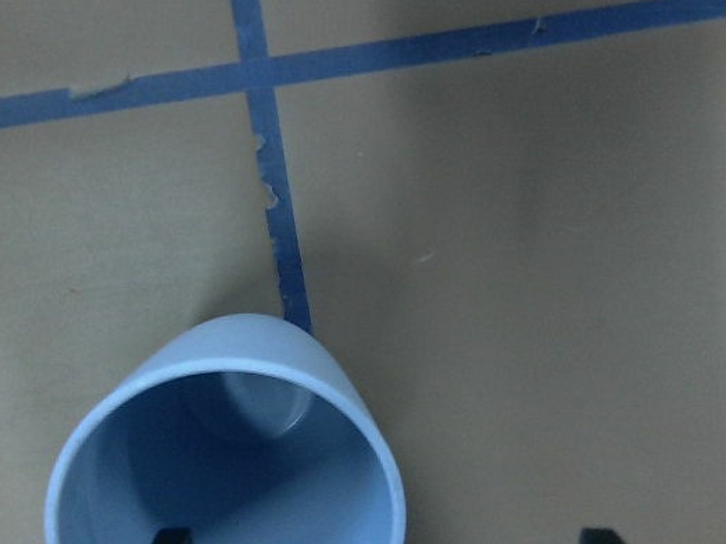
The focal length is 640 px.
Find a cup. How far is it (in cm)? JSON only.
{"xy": [247, 444], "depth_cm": 24.6}
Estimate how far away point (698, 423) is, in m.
0.264
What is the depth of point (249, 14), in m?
0.218
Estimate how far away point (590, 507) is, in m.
0.268
